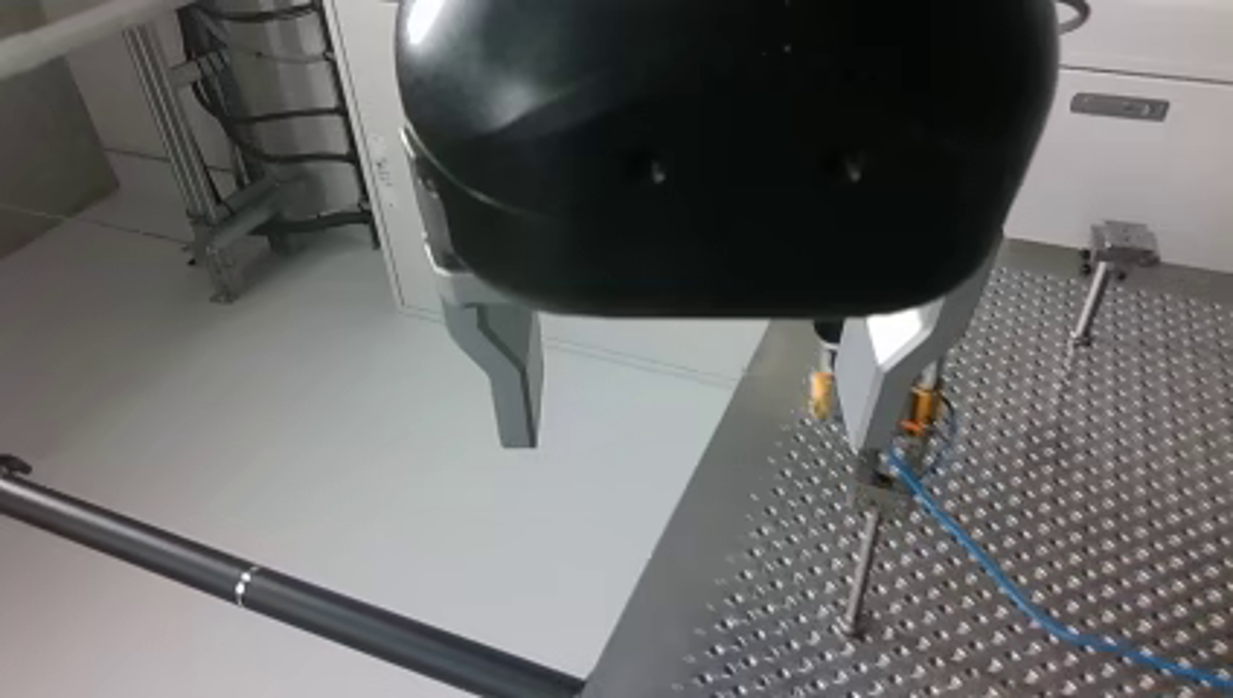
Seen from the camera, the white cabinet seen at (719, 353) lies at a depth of 1783 millimeters.
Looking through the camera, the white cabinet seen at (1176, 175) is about 1190 millimeters away.
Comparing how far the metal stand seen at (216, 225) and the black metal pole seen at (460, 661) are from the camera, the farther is the metal stand.
